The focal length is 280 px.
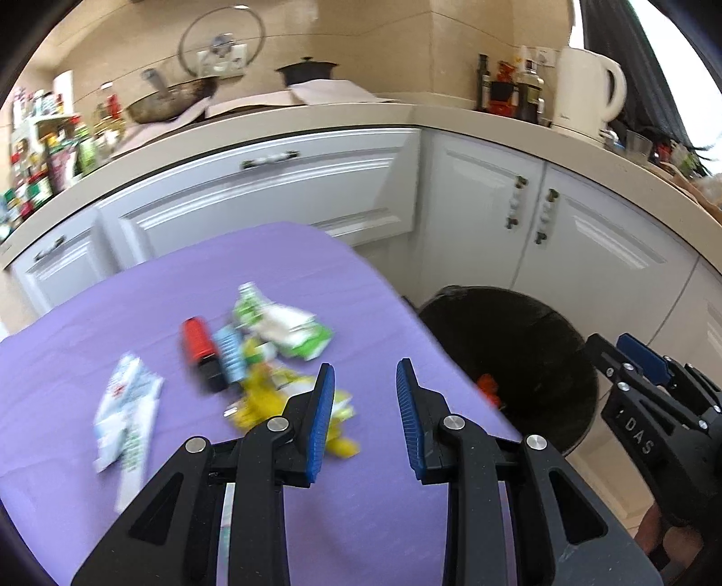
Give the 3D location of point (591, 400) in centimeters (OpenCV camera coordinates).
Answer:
(27.2, 11.8, 23.4)

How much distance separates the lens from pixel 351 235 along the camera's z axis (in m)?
0.712

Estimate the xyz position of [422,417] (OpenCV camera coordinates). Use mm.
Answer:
(19, 37, 82)

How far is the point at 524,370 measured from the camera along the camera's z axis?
390 millimetres

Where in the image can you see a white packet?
[132, 407]

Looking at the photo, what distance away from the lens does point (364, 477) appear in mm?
136

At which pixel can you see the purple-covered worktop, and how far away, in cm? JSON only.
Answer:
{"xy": [316, 271], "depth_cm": 28.8}

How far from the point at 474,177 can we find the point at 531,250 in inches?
8.36

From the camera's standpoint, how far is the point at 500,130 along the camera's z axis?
0.419 m

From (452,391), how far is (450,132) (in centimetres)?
62.9

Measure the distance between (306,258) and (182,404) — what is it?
20.6 cm

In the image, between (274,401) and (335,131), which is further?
(335,131)

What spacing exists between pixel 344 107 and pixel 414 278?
595 mm

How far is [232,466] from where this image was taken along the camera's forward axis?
0.203 ft

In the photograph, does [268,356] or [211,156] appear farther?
[211,156]

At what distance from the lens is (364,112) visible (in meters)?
0.543

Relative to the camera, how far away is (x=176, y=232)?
467mm

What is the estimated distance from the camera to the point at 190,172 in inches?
16.36

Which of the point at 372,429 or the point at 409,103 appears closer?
the point at 372,429

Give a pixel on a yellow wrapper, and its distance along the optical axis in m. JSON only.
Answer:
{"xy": [266, 401], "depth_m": 0.153}
